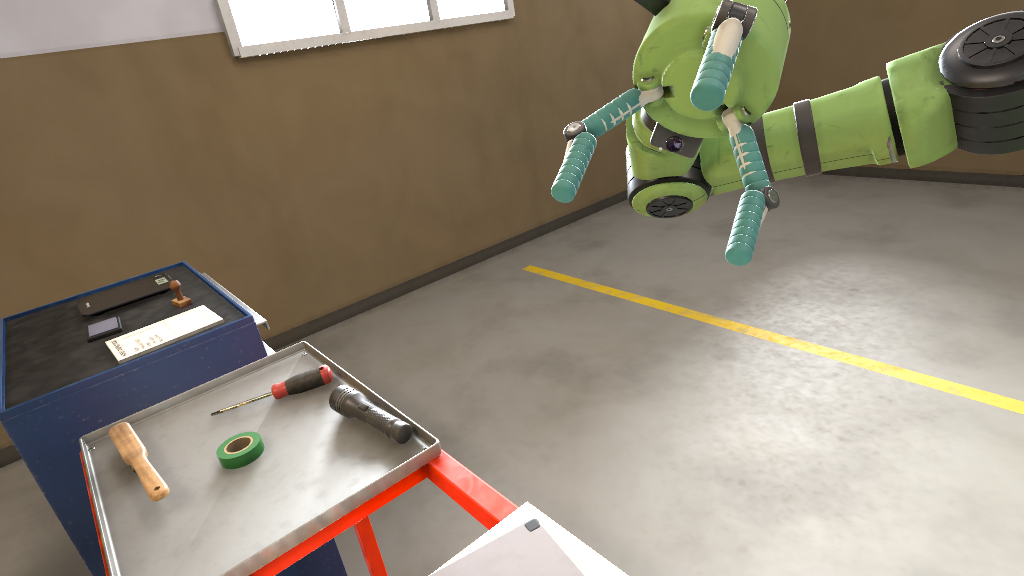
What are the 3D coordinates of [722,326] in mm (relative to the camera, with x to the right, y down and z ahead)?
(1026, 188, 2866)

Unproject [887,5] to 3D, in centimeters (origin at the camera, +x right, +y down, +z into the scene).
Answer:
(265.0, -199.4, 415.0)

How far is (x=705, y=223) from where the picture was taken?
424.7 centimetres

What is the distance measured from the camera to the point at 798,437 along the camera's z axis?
2077 mm

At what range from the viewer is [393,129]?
3.591m

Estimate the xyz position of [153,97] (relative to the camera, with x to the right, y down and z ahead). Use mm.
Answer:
(-1693, -900, 2777)

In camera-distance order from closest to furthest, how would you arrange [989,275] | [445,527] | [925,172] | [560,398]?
[445,527] → [560,398] → [989,275] → [925,172]

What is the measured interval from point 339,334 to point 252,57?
155.5 cm

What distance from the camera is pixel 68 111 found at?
2.589 meters

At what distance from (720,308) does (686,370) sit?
2.036 ft

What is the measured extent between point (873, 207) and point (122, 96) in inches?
176.21

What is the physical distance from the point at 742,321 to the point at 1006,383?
3.321 ft

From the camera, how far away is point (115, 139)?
2718mm

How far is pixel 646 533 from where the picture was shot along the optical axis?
1.796m

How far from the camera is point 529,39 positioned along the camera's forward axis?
13.451 feet

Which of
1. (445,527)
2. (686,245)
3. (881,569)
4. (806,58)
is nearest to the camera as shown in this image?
(881,569)

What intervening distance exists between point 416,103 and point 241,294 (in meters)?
1.540

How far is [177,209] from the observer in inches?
115.74

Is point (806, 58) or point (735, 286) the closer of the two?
point (735, 286)

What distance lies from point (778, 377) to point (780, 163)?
206.0 centimetres

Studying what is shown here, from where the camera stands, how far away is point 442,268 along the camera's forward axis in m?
4.025

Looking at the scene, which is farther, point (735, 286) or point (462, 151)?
point (462, 151)

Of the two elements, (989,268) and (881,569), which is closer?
(881,569)
